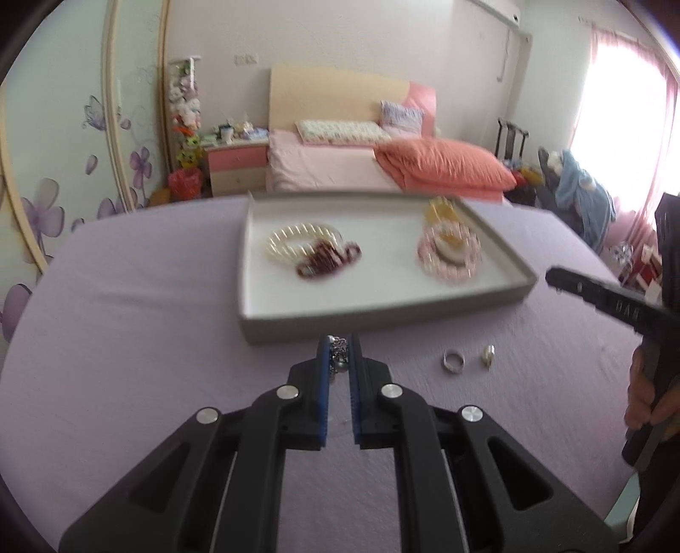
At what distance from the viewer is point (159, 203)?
4.412 ft

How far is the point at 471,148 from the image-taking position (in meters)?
1.224

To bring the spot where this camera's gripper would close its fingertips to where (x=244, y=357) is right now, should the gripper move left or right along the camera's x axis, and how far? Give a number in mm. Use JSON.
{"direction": "left", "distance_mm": 73}

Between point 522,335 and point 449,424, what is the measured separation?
0.785 ft

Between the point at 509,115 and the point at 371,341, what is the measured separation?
11.131 feet

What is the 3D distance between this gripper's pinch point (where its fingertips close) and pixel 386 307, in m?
0.076

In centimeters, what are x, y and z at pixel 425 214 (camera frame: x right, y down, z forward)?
(12.7, -9.2, 36.0)

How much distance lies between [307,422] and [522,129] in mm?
3331

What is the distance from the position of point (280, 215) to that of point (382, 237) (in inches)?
5.33

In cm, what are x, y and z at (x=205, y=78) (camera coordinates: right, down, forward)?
(-103.1, -153.6, 137.1)

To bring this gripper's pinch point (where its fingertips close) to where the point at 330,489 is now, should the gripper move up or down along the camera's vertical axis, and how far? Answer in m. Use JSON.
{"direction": "down", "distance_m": 0.097}

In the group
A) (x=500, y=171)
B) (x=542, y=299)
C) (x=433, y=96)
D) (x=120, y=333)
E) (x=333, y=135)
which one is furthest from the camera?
(x=433, y=96)

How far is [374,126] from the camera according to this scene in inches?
72.83

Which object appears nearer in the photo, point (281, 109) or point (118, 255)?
point (118, 255)

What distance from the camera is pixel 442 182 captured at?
1132 millimetres

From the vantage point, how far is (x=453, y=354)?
207 mm

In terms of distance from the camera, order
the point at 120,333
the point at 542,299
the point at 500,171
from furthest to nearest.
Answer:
the point at 500,171, the point at 542,299, the point at 120,333

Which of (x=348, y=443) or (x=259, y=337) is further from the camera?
(x=259, y=337)

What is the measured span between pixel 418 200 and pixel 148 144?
1.882 metres

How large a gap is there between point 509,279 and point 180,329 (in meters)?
0.380

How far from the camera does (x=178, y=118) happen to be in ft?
4.518

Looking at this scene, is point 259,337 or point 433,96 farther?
point 433,96

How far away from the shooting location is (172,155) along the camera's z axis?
1643 millimetres

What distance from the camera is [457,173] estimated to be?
1.112m

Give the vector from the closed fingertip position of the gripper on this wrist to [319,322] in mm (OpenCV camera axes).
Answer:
(-14, -2, 59)

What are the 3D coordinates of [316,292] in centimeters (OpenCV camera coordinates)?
(-2.1, 1.4, 24.4)

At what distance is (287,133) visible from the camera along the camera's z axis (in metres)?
1.765
